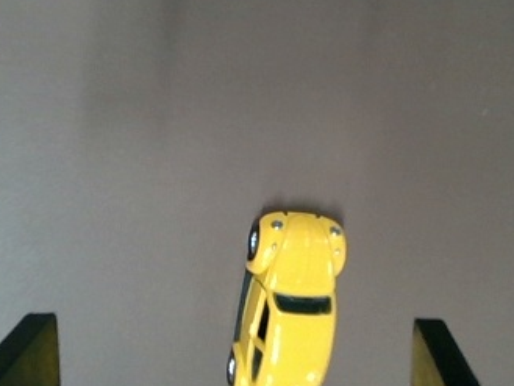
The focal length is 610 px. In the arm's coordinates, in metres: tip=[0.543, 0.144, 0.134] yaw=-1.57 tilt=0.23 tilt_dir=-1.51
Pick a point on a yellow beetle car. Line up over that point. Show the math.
Yellow beetle car: pixel (285, 322)
Going straight down, the gripper lands at: (191, 204)
Error right in the picture: about 0.041 m
Error up in the picture: about -0.054 m
Picture right, in the arm's axes = (cos(yaw), sin(yaw)) = (cos(-1.57), sin(-1.57)) = (0.001, -1.000)
Picture up, in the arm's axes = (-sin(yaw), cos(yaw)) = (1.000, 0.001)
Move = error right * picture right + error up * picture up = 0.041 * (0.001, -1.000) + (-0.054) * (1.000, 0.001) = (-0.054, -0.041) m
Goal = tip + move = (0.543, 0.144) + (-0.054, -0.041) = (0.489, 0.103) m
Length of the move = sqrt((-0.054)^2 + (-0.041)^2) = 0.068 m
Lined up before moving (within 0.02 m)? 0.068 >= 0.02, so no
